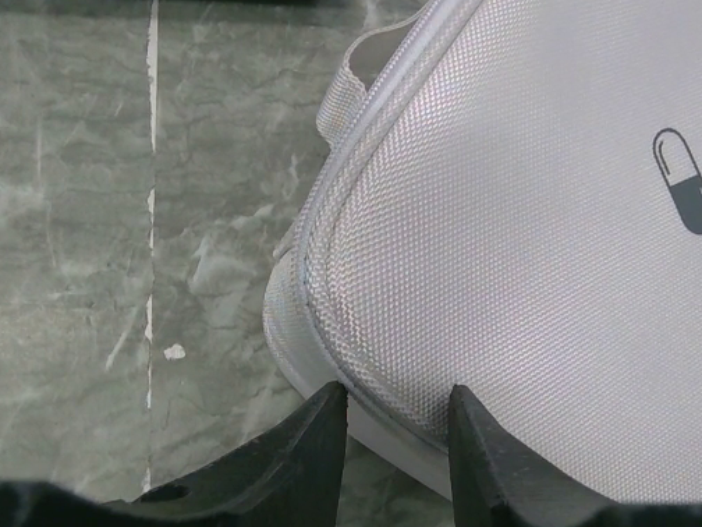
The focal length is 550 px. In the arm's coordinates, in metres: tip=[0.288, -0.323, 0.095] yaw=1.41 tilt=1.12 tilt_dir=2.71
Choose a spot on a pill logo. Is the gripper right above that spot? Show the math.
Pill logo: at (676, 161)
Spot straight below the gripper: (397, 396)
Offset right in the picture ≈ 0.104 m
Offset up in the picture ≈ 0.089 m
Picture right, in the arm's axes = (cos(yaw), sin(yaw)) = (cos(1.41), sin(1.41)) = (0.160, 0.987)
Picture up, in the arm's axes = (-sin(yaw), cos(yaw)) = (-0.987, 0.160)
Move = offset right × picture right + offset up × picture up = 0.104 × (0.160, 0.987) + 0.089 × (-0.987, 0.160) = (-0.071, 0.117) m
New position = tip + move = (0.288, -0.323) + (-0.071, 0.117) = (0.217, -0.206) m
Distance to move = √((-0.071)² + 0.117²) = 0.137 m
Lined up (within 0.02 m)? 0.137 ≥ 0.02, so no
